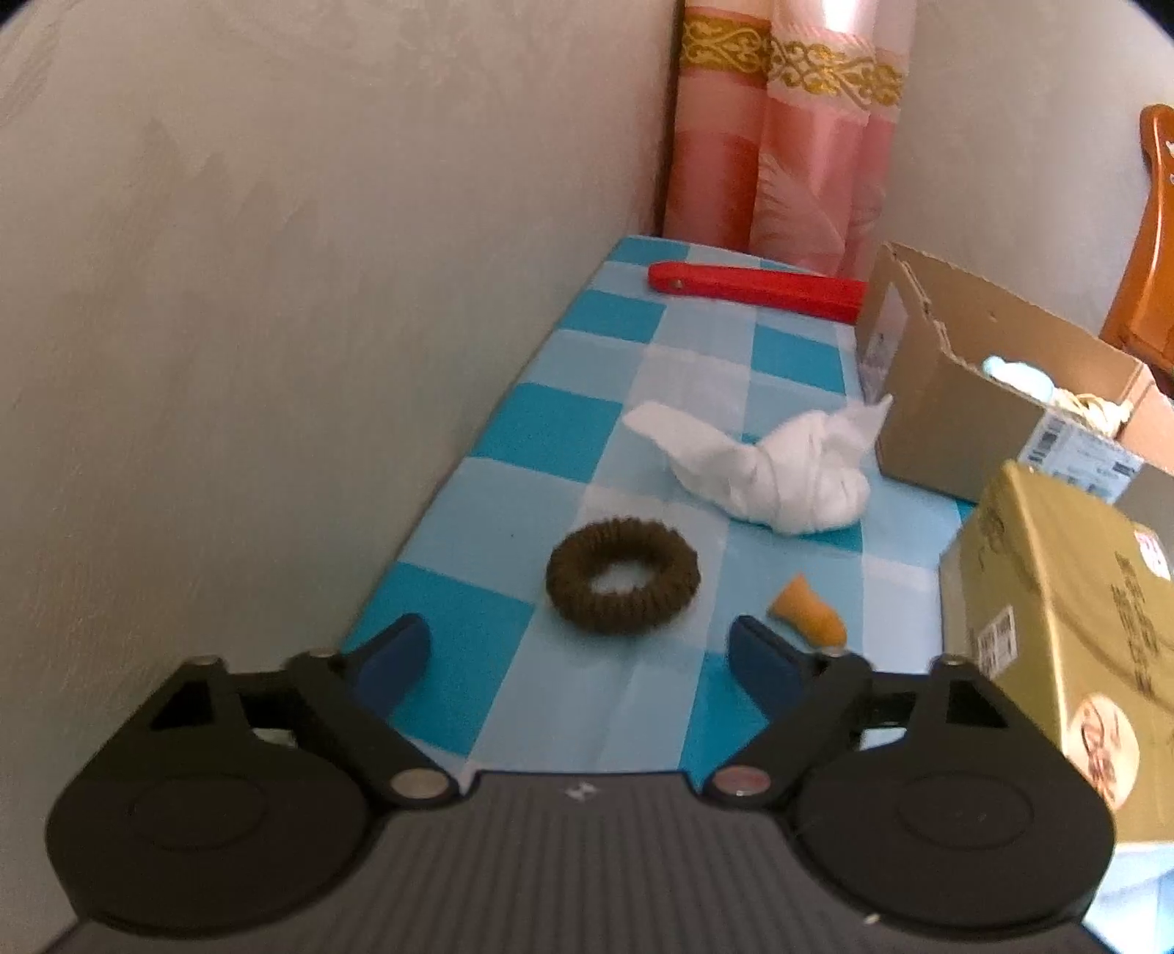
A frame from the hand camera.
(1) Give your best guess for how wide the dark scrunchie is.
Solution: Approximately 1.9 in.
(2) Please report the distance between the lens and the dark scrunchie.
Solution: Approximately 6.8 in.
